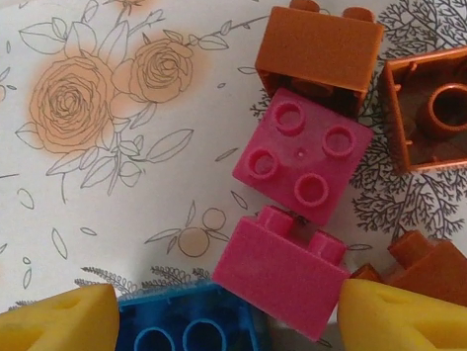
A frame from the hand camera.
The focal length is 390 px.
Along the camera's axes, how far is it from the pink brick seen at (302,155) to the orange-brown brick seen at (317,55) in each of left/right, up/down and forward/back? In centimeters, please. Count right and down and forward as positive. [0.2, -2.7, -0.9]
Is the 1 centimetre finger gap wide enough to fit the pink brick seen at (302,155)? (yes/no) No.
